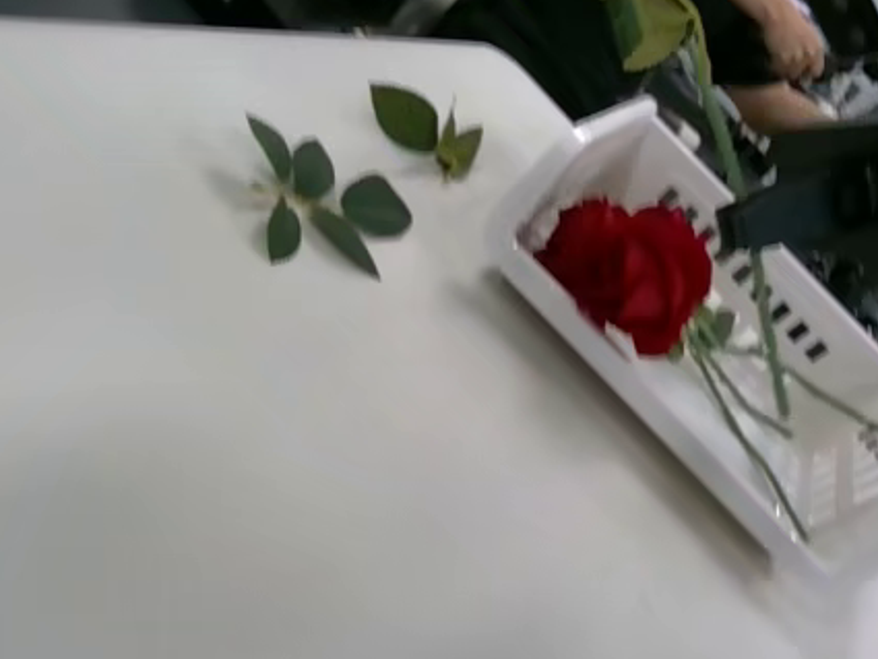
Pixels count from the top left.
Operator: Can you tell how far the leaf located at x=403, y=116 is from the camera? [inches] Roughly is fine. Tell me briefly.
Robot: Looking through the camera, the leaf located at x=403, y=116 is about 26 in away.
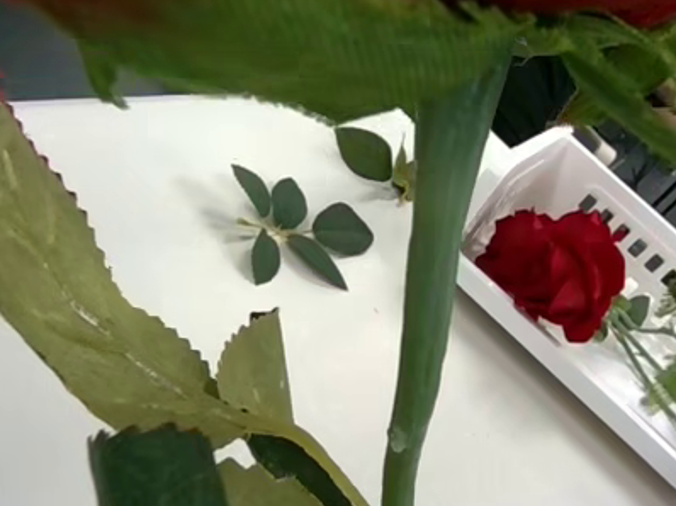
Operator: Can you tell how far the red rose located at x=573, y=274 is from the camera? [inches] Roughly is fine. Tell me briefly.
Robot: Looking through the camera, the red rose located at x=573, y=274 is about 21 in away.
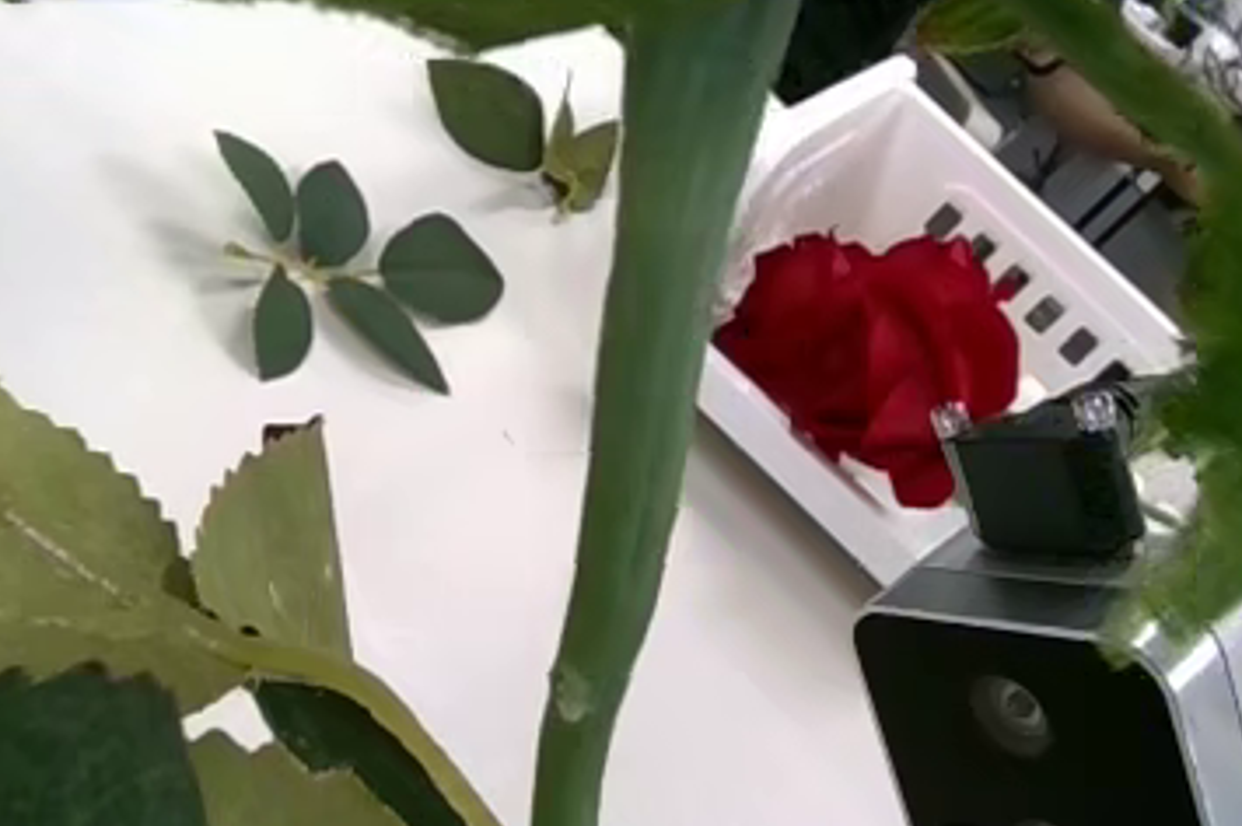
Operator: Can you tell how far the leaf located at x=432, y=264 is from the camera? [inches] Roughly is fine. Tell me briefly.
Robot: Looking through the camera, the leaf located at x=432, y=264 is about 22 in away.
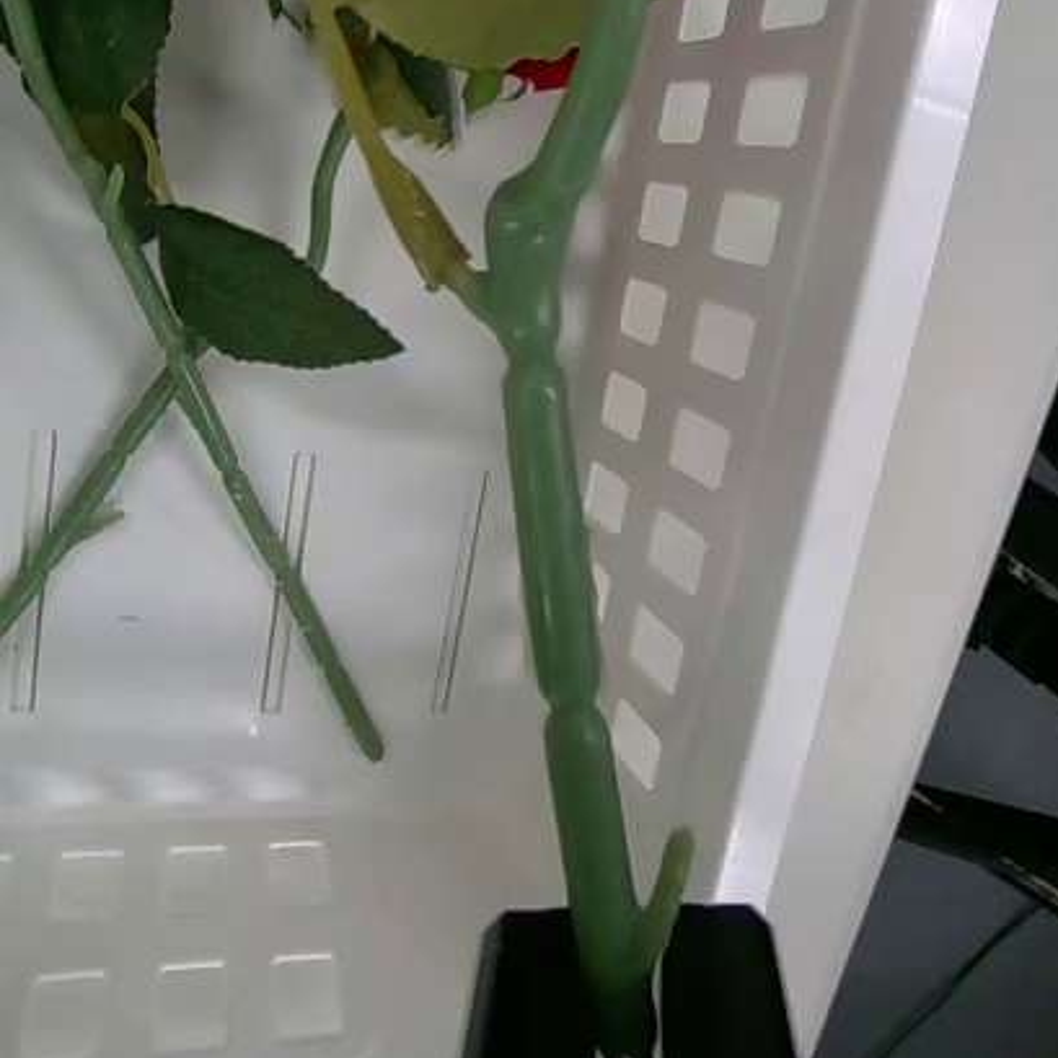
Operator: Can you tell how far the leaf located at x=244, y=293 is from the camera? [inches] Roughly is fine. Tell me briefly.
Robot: Looking through the camera, the leaf located at x=244, y=293 is about 8 in away.
